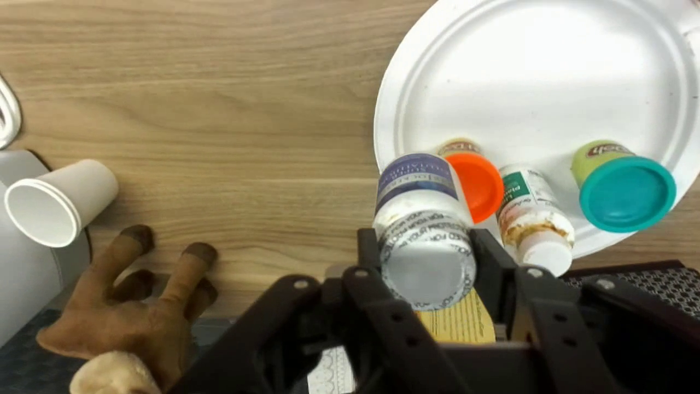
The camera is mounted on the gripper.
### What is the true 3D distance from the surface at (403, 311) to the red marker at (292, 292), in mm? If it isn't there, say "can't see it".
can't see it

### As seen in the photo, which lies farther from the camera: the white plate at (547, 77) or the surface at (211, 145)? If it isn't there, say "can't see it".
surface at (211, 145)

